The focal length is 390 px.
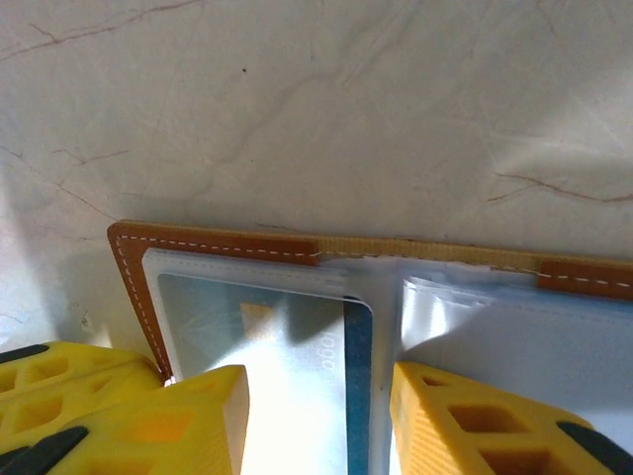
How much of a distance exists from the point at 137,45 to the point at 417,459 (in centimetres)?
10.2

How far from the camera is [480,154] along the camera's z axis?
70 millimetres

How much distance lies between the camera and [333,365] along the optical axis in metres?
0.091

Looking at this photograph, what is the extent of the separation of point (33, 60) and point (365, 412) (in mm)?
120

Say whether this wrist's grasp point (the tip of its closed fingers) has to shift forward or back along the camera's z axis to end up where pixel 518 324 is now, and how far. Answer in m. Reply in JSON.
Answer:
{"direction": "back", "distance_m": 0.018}

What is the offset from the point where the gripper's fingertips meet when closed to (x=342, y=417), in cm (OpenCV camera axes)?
(0.6, 1.0, 0.6)

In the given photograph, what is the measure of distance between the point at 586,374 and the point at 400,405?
37 millimetres

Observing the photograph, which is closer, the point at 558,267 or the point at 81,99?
the point at 558,267

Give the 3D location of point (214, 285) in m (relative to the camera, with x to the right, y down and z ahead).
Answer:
(-0.023, 0.011, 0.092)

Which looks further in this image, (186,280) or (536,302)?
(186,280)

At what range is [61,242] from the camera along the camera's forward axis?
0.122 metres

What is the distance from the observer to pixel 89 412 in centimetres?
10.4

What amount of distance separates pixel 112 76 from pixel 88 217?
0.044 m

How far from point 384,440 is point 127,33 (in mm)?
115

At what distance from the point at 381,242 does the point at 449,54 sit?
0.037 meters

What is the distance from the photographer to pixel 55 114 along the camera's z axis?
10.0cm

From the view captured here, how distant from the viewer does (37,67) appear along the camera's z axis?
0.096 m

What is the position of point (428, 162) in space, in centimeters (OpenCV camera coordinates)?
(2.2, -1.5, 7.4)

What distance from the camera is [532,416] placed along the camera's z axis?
0.213 feet

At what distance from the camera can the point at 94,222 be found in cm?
11.3

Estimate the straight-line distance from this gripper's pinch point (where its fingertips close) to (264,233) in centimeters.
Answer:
3.9

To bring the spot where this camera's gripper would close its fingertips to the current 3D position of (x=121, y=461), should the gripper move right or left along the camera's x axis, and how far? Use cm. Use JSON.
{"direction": "left", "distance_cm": 3.0}

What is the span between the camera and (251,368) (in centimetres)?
10.1

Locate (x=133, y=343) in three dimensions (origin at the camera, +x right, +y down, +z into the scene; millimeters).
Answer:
(-62, 36, 133)

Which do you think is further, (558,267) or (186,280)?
(186,280)
